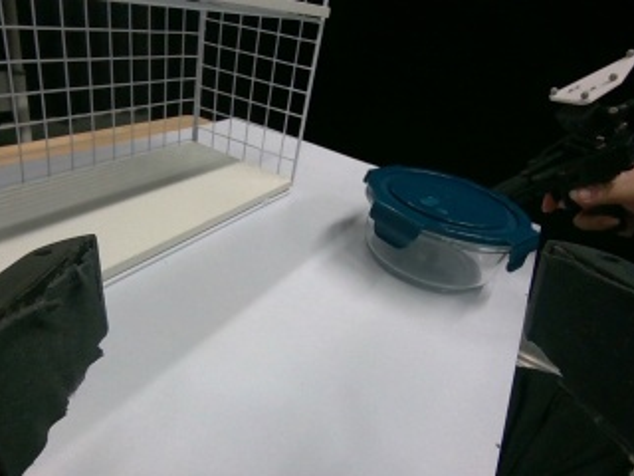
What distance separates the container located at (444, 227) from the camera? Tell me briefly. Along the camera's viewing axis, the container located at (444, 227) is 34.7 cm out.
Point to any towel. The camera can't see the towel from here.
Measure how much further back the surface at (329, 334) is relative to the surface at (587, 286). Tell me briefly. The range offset of the surface at (329, 334) beyond the surface at (587, 286) is 23.0 cm.
